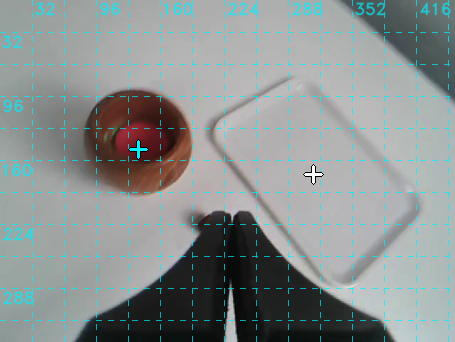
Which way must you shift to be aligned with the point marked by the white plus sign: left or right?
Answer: right
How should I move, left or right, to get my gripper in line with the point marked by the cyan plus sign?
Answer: left
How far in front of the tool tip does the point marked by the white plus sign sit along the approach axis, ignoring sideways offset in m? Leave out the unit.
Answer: 0.35
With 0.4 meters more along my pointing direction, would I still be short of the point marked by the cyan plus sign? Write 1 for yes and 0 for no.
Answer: 0
